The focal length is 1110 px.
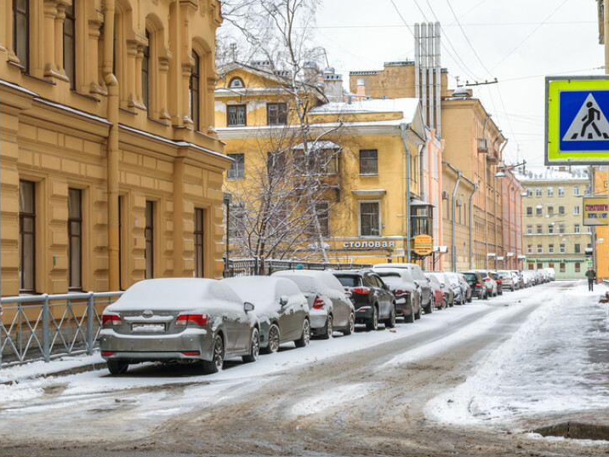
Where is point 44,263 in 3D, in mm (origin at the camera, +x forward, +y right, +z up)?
(20538, -4827, -648)

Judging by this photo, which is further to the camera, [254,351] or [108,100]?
[108,100]

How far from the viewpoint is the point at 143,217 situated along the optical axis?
2535 cm

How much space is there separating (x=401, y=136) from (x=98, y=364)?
47467mm

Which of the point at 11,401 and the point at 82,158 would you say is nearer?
the point at 11,401

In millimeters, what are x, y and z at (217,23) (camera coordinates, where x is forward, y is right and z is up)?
(31048, -2450, 5759)

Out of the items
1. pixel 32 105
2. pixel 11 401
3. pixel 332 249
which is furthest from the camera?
pixel 332 249

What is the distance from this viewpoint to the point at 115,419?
11157mm

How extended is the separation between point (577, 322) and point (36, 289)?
14055 mm

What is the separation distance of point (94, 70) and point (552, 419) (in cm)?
1537

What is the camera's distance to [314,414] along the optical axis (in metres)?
11.5

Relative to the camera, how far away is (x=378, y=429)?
1035 cm

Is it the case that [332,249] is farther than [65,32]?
Yes

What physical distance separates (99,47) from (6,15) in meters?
4.88

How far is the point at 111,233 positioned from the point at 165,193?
13.0ft

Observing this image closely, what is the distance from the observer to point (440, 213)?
76.0 m

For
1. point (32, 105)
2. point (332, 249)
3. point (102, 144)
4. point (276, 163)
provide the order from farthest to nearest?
1. point (332, 249)
2. point (276, 163)
3. point (102, 144)
4. point (32, 105)

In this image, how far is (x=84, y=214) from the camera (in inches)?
891

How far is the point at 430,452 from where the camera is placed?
29.3 feet

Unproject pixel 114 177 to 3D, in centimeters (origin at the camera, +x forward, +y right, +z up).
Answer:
(2320, -399, 107)

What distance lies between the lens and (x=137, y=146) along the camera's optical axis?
25025mm

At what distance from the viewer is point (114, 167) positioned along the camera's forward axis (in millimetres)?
23184

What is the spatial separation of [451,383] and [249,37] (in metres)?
29.7
